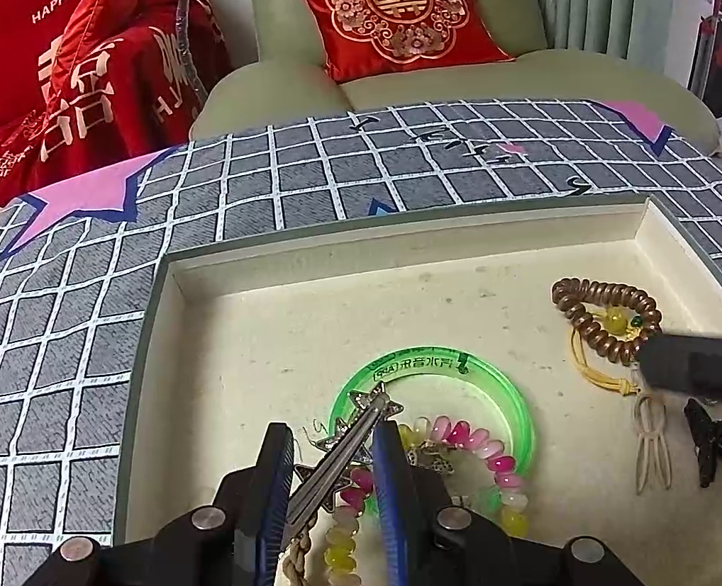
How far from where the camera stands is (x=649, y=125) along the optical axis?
1.306 feet

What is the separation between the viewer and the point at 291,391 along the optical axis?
185mm

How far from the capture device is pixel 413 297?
220 mm

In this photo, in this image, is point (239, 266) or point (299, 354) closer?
point (299, 354)

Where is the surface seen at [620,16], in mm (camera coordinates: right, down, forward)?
(665, -711, 800)

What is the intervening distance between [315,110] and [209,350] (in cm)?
49.7

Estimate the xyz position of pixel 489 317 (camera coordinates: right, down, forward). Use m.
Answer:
(0.063, 0.012, 0.208)

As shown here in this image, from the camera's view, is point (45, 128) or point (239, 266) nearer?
point (239, 266)

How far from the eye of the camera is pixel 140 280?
0.25m

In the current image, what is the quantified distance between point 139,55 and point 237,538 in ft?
2.66

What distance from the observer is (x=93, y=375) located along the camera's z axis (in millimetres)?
196

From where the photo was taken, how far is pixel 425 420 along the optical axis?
166mm

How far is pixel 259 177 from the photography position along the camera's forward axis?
0.32m

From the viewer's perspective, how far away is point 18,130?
0.81 metres

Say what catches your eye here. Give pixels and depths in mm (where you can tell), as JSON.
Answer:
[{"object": "beaded bracelet", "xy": [471, 447]}, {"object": "grid-patterned tabletop", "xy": [10, 370], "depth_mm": 200}, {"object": "green armchair", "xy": [400, 15], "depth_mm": 795}, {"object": "tray", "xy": [400, 242], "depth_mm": 227}, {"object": "star hair clip", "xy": [340, 465], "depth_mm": 119}]

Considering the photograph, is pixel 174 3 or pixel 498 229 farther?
pixel 174 3

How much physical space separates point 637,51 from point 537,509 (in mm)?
1149

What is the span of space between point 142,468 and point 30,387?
12.1 cm
